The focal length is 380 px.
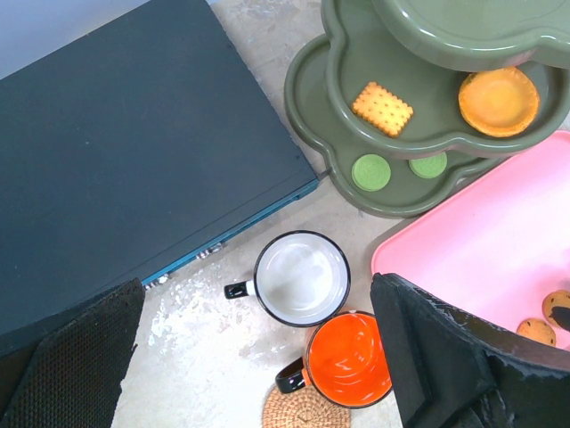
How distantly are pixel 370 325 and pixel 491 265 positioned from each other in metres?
0.188

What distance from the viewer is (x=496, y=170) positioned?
462 millimetres

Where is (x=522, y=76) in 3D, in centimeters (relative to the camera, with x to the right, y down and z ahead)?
(19.5, -11.3, 31.3)

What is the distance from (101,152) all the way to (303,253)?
25.2cm

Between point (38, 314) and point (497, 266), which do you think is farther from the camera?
point (497, 266)

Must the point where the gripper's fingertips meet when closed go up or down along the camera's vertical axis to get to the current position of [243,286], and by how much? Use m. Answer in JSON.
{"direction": "down", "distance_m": 0.043}

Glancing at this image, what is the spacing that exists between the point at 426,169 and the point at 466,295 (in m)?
0.153

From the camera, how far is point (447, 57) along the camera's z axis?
222 mm

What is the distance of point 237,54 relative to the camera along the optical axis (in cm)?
44.0

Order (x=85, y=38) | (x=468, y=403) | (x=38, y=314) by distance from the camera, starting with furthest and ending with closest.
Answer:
(x=85, y=38) > (x=38, y=314) > (x=468, y=403)

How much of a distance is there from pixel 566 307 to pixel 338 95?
0.355 meters

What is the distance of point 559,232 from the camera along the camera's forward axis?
452 millimetres

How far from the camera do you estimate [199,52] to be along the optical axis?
1.444 ft

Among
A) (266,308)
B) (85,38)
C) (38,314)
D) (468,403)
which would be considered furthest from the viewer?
(85,38)

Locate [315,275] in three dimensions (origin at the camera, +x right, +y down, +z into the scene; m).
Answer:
(0.028, 0.057, 0.353)

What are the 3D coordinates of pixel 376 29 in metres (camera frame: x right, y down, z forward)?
(0.079, -0.160, 0.332)

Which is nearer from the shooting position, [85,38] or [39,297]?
[39,297]

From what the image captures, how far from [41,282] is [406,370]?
1.352ft

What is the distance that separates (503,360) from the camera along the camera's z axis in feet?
0.219

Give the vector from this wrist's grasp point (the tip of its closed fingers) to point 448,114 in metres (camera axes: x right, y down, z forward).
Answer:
(0.148, -0.111, 0.178)

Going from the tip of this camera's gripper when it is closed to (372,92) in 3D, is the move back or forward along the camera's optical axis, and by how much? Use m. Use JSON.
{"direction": "forward", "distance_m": 0.182}

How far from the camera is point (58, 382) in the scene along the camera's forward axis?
0.088 meters

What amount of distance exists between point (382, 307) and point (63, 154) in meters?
0.410

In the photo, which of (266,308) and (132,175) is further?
(132,175)

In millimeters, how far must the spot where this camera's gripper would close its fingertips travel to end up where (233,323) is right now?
310

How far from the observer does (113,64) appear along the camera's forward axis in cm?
43.7

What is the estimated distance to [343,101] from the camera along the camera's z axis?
0.324 metres
